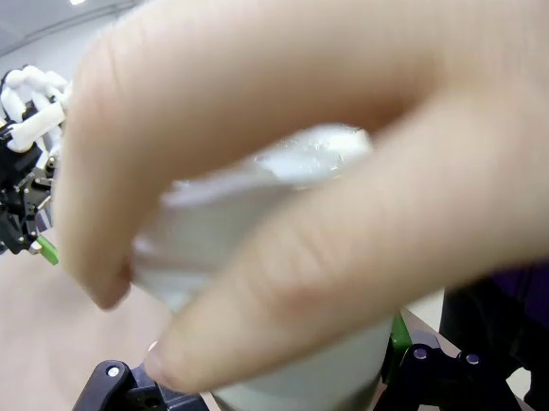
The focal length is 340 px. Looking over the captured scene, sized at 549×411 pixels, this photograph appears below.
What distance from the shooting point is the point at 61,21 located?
4.412 meters

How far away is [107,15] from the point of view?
488.5 cm

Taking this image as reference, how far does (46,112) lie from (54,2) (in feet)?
16.480

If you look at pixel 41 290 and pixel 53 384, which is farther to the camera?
pixel 41 290

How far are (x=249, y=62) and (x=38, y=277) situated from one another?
2.138 feet

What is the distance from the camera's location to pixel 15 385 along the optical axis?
28.7cm

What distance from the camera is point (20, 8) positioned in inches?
119.11

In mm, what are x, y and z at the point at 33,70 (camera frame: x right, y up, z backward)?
(-1424, 819, -1578)

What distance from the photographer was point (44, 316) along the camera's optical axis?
41.0cm

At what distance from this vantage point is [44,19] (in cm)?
392.8

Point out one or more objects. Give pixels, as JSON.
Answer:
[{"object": "cup", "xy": [296, 370]}]

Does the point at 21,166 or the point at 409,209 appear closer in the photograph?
the point at 409,209

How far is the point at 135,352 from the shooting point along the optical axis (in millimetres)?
327

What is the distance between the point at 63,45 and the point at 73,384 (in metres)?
6.323

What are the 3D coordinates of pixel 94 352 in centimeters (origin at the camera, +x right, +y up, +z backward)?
(-20.8, -16.8, -33.3)

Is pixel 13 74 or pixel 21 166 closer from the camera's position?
pixel 21 166

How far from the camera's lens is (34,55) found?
4.508 m
